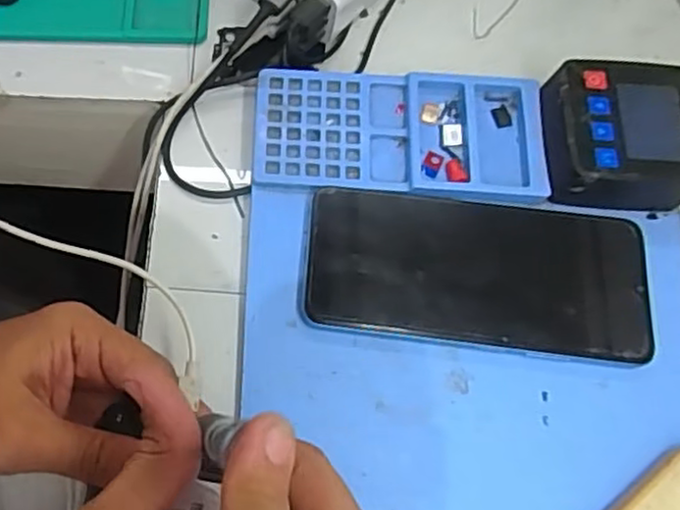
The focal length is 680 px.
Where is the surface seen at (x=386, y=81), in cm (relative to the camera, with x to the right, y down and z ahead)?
(2.1, -9.6, 39.6)

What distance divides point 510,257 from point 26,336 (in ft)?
0.77

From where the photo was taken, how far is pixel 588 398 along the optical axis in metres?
0.36

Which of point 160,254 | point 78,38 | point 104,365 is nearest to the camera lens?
point 104,365

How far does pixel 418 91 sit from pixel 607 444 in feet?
0.65

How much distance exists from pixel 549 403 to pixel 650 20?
0.26 m

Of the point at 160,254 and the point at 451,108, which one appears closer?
the point at 160,254

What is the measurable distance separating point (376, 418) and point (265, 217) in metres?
0.11

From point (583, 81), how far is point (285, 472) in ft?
0.93

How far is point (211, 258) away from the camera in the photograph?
355mm

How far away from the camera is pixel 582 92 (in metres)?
0.39

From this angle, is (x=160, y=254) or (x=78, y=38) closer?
(x=160, y=254)

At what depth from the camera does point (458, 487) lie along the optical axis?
1.084 ft

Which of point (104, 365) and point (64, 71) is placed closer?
point (104, 365)

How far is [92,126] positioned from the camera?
1.304 ft

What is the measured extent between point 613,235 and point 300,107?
169 millimetres

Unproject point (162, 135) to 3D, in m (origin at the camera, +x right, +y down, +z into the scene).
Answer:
(-0.100, -0.067, 0.370)

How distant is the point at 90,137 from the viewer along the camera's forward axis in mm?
409

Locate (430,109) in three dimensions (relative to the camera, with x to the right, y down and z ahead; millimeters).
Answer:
(44, -80, 395)

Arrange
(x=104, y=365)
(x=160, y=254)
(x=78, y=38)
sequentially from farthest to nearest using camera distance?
(x=78, y=38) > (x=160, y=254) > (x=104, y=365)

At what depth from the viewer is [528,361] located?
0.36 meters

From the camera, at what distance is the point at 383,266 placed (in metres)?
0.35

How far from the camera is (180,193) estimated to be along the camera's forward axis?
0.36 m
